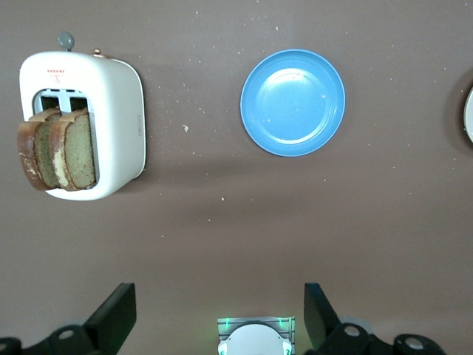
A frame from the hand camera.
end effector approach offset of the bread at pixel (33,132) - 206 millimeters
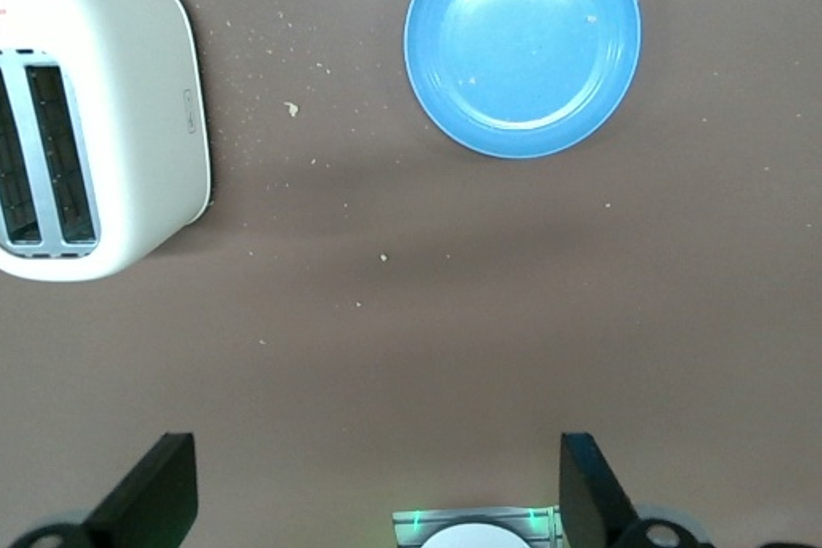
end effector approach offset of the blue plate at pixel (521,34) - 387 millimeters
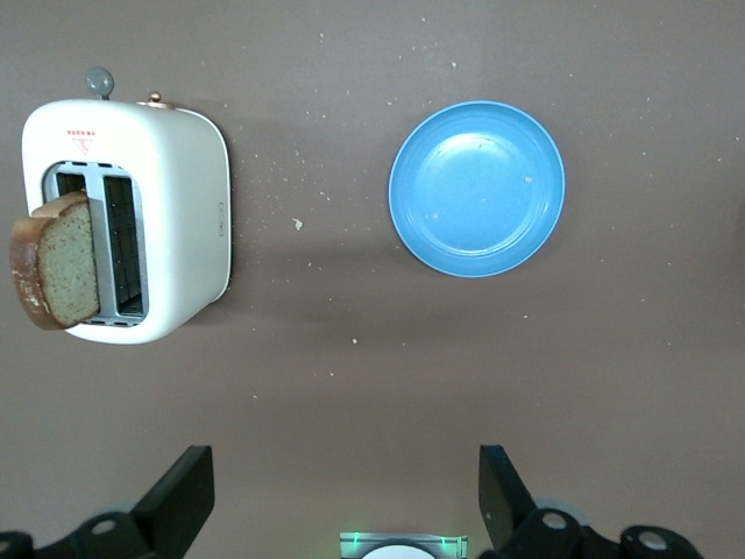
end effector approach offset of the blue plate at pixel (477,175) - 373 millimeters
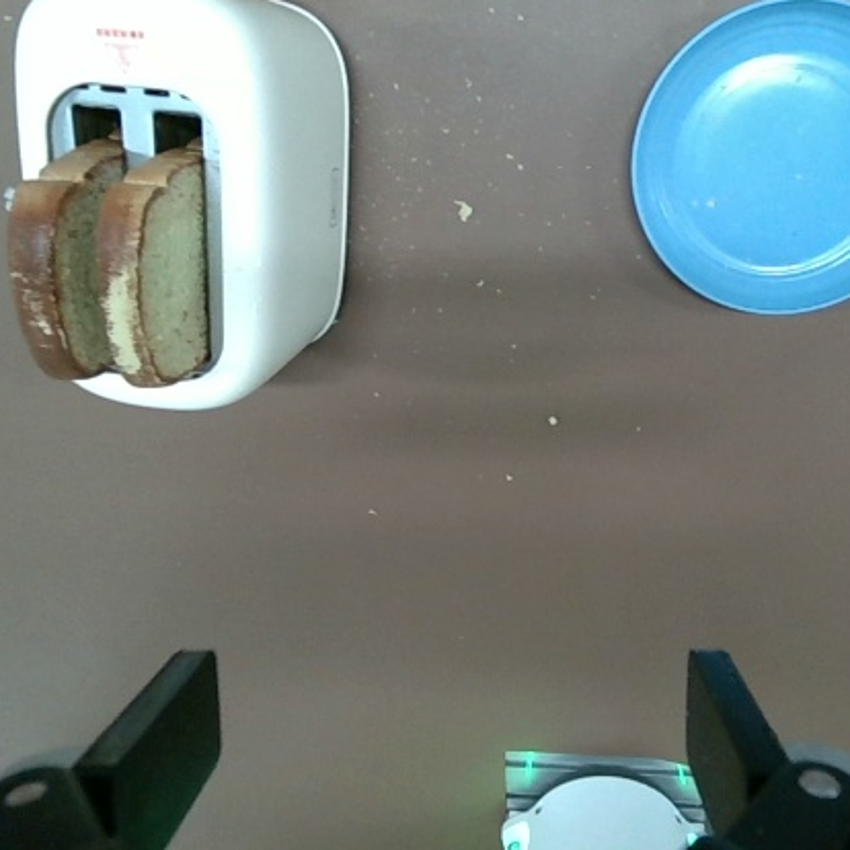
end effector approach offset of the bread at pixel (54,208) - 190 millimeters
